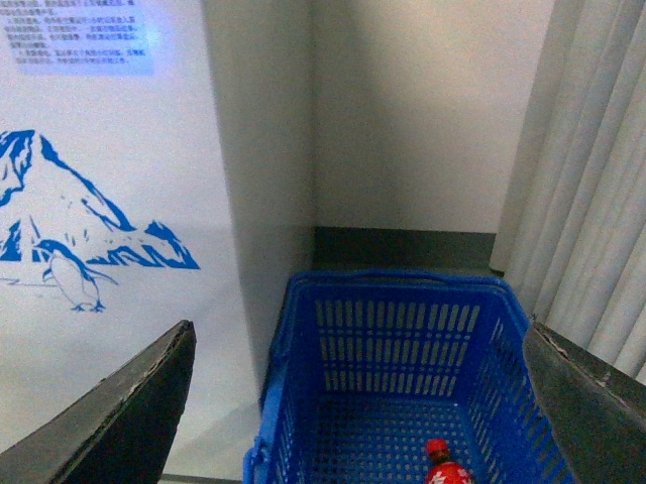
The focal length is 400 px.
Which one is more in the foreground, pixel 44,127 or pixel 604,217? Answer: Pixel 44,127
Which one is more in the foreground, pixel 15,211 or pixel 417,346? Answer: Pixel 15,211
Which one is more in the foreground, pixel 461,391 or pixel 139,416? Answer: Pixel 139,416
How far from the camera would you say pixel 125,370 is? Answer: 7.9 cm
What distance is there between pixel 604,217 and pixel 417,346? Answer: 33.7 cm
